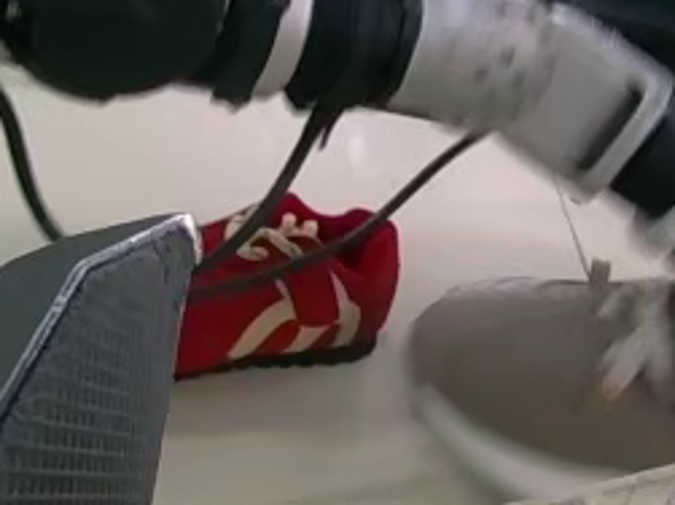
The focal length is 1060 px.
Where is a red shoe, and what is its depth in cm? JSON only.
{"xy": [321, 312], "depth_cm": 46.2}
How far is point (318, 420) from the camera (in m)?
0.47
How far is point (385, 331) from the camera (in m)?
0.53
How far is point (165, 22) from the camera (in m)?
0.31
